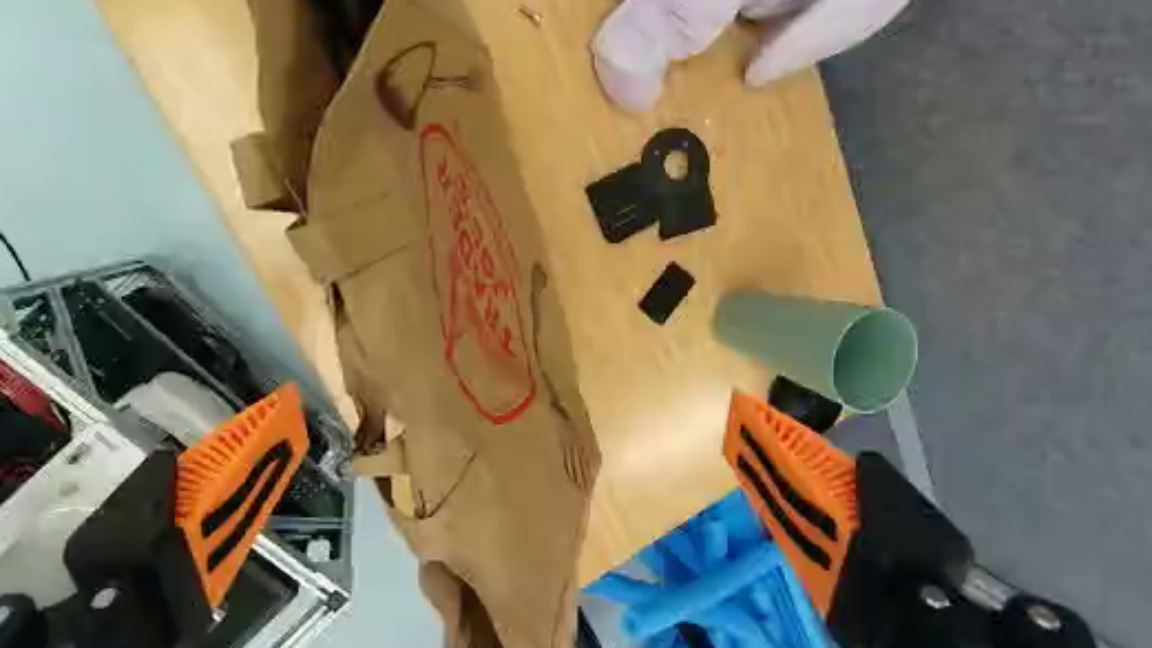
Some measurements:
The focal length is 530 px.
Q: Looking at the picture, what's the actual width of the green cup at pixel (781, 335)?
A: about 7.2 centimetres
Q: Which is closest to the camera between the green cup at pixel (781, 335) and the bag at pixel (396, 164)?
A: the bag
